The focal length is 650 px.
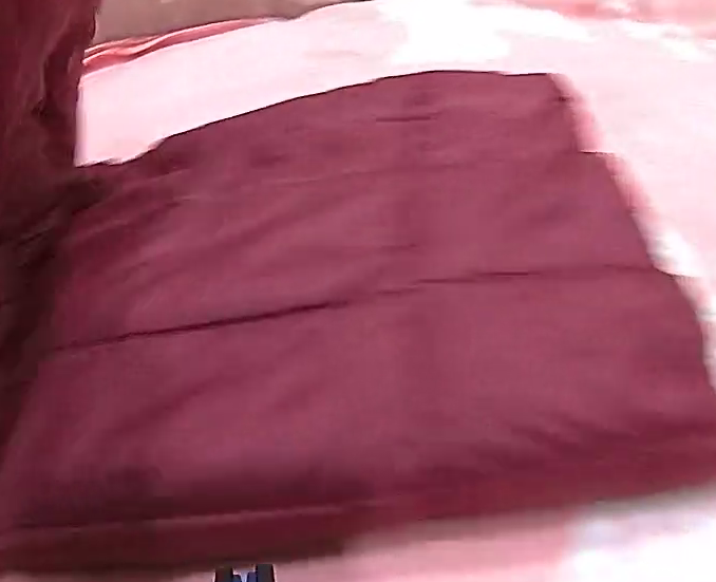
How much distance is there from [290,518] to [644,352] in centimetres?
10.8

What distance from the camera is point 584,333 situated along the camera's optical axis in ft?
0.59

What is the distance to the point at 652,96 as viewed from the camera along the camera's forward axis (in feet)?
1.51

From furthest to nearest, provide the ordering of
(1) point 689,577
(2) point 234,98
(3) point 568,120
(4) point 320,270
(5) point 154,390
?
(2) point 234,98, (3) point 568,120, (4) point 320,270, (5) point 154,390, (1) point 689,577

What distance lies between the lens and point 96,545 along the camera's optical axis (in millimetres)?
159

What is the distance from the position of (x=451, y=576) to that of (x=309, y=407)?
59 millimetres

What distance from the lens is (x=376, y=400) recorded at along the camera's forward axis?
0.554ft

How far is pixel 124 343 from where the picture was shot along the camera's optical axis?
0.630 ft

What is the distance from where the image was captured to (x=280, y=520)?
0.16 metres

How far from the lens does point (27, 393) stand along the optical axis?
7.15 inches

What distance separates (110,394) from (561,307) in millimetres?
134

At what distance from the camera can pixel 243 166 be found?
0.28 metres

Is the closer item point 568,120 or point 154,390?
point 154,390

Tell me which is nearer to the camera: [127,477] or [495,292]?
[127,477]

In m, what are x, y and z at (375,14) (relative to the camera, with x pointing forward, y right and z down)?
(0.747, 0.032, -0.338)

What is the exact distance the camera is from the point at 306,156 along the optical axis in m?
0.28

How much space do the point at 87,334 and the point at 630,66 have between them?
20.63 inches

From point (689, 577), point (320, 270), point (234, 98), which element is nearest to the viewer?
point (689, 577)

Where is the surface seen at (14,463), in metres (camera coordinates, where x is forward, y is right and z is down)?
(0.165, -0.099, 0.047)

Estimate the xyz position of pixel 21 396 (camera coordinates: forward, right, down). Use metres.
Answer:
(0.181, -0.103, 0.030)

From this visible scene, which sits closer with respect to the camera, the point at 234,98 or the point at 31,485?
the point at 31,485

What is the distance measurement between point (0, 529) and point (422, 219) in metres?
0.17

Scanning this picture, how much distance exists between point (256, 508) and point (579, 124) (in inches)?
9.21
